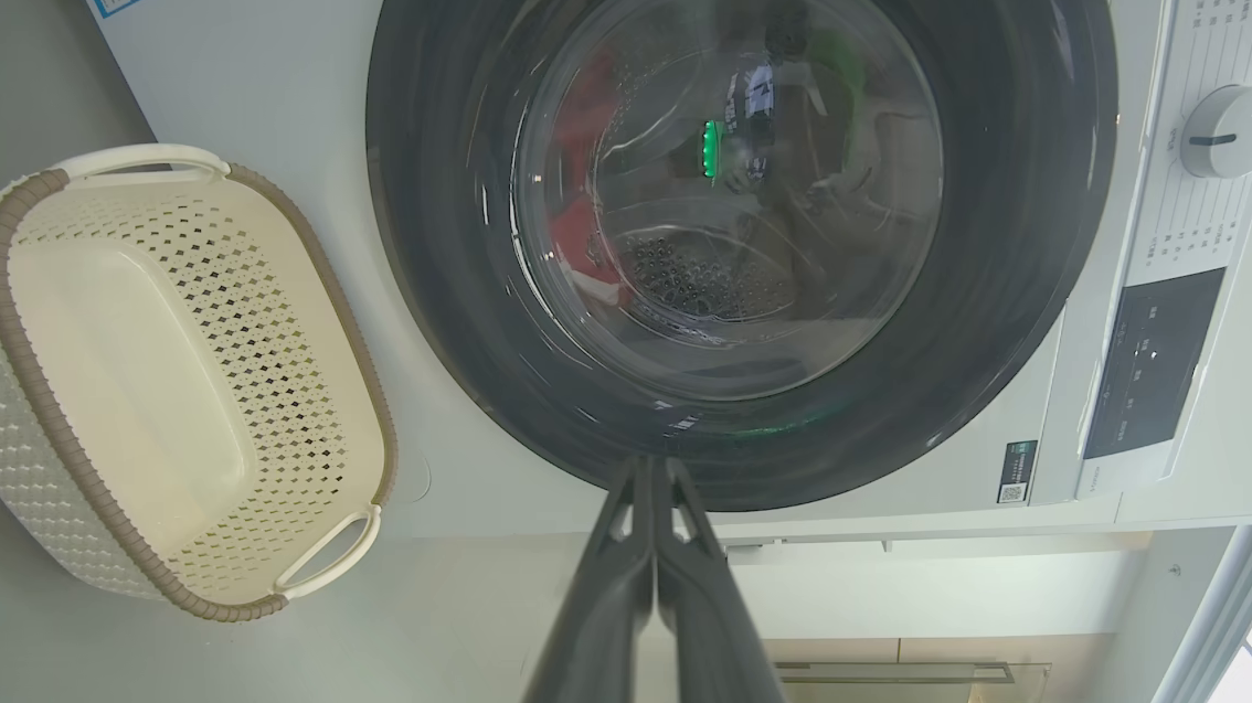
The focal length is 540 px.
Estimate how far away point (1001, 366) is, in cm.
33.1
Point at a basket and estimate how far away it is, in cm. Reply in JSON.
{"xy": [159, 394], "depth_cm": 42.9}
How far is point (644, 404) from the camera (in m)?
0.450
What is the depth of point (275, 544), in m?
0.420
